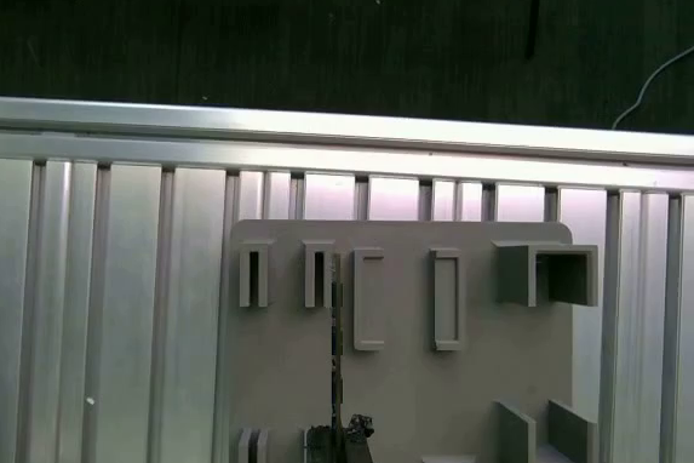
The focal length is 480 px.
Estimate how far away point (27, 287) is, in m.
0.291
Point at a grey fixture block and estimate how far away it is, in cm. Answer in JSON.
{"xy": [566, 459], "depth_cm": 26.8}
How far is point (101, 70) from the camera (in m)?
1.115
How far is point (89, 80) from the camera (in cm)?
111.5
